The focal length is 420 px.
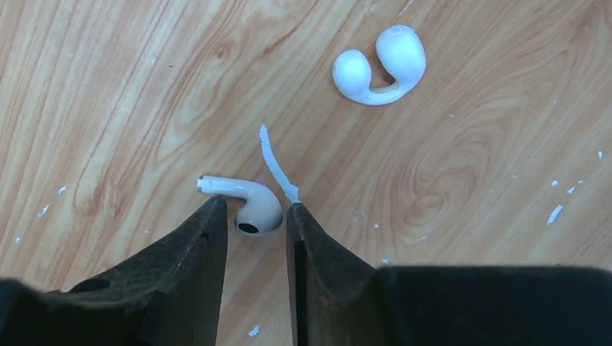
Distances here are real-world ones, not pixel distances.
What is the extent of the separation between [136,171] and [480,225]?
12.9 cm

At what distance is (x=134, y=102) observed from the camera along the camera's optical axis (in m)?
0.13

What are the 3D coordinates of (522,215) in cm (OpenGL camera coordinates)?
(8.2, -1.6, -16.6)

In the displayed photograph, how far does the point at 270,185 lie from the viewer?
5.89 inches

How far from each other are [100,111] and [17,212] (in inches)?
2.02

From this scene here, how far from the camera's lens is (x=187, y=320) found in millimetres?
90

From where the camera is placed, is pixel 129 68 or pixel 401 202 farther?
pixel 401 202

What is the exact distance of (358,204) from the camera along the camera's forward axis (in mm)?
156

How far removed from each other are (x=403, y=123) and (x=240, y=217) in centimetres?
6.6

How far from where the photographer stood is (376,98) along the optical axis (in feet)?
0.45

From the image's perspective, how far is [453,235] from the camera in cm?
16.6

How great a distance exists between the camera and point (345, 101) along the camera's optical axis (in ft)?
0.47

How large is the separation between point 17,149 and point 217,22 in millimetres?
82

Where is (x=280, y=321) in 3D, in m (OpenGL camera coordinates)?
(-0.011, -0.061, -0.172)

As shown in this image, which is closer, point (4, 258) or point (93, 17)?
point (93, 17)

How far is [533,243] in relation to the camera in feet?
0.56

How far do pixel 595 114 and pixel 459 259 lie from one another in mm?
71

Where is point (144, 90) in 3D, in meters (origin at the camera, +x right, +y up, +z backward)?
(-0.053, 0.027, -0.133)

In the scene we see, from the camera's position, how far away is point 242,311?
169 millimetres

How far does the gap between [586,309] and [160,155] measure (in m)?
0.13
